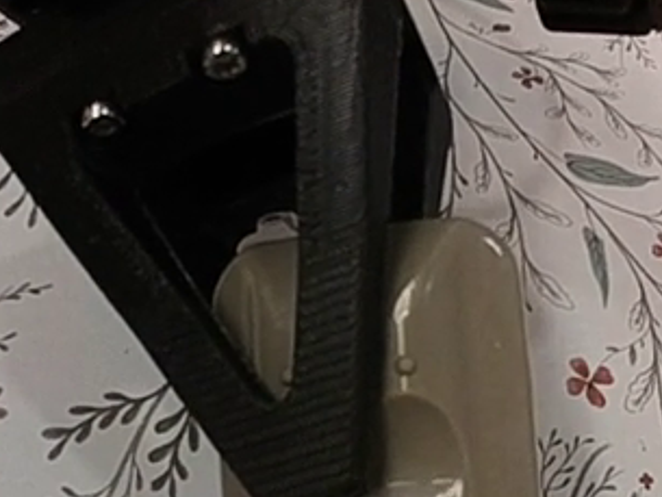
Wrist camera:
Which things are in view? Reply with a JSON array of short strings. ["black gripper finger", "shiny metal screws", "beige plastic piece", "floral-patterned surface", "dark object at the top right edge"]
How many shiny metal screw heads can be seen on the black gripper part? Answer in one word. Two
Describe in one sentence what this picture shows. A black gripper finger with an open triangular frame is over a glossy beige plastic piece with rounded corners, on a surface printed with flowers and leafy branches.
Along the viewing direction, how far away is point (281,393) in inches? About 4.0 inches
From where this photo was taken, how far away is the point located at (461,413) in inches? About 3.8 inches
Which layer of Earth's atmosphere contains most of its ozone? The stratosphere
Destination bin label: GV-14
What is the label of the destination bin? The destination bin is labelled GV-14.
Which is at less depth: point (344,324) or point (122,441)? Point (344,324)
